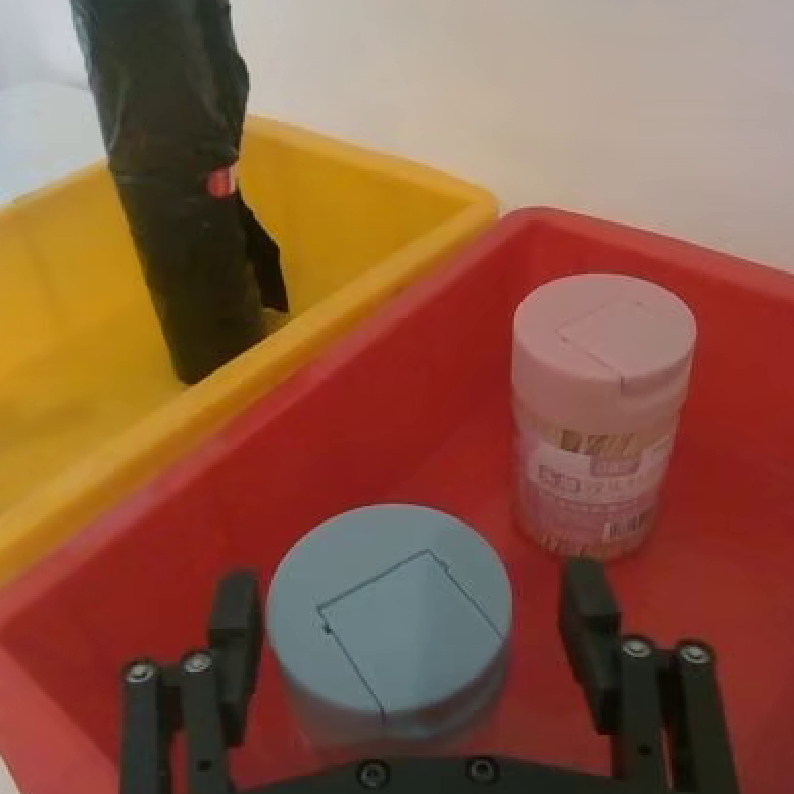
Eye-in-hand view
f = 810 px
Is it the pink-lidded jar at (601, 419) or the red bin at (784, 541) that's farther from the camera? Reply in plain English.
The red bin is deeper.
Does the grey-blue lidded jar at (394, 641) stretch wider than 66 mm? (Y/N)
N
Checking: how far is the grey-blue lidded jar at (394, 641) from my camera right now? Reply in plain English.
Roughly 152 mm.
